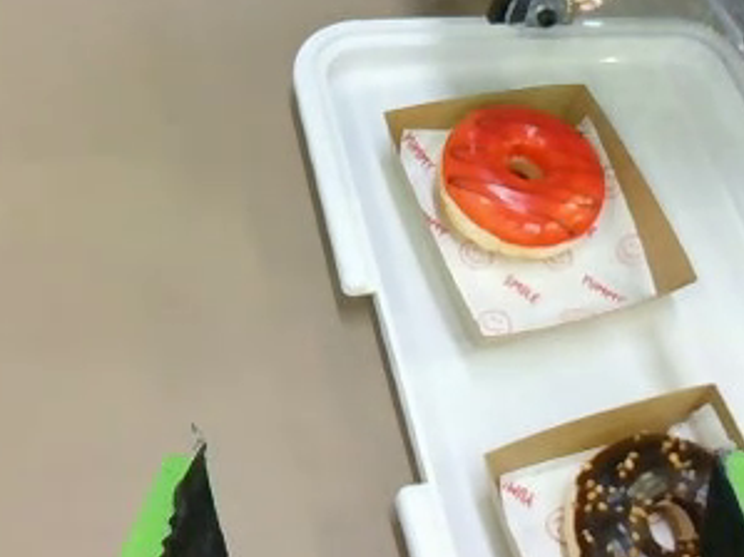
> If this image had been mistakenly mirrored left-to-right, on which side of the red-glazed donut located at x=521, y=172 would the nut donut located at x=648, y=478 appear, left or right?
Left.
> With a gradient filter shading the lower part of the frame, which of the nut donut located at x=648, y=478 or the red-glazed donut located at x=521, y=172 receives heavier shading?
The nut donut.
> Rejecting the object shown higher in the frame, which of the red-glazed donut located at x=521, y=172 or the nut donut located at x=648, y=478 would be chosen?
The nut donut.
> If you stood opposite the camera facing the lens, which side is the red-glazed donut located at x=521, y=172 on, right or left?
Left.
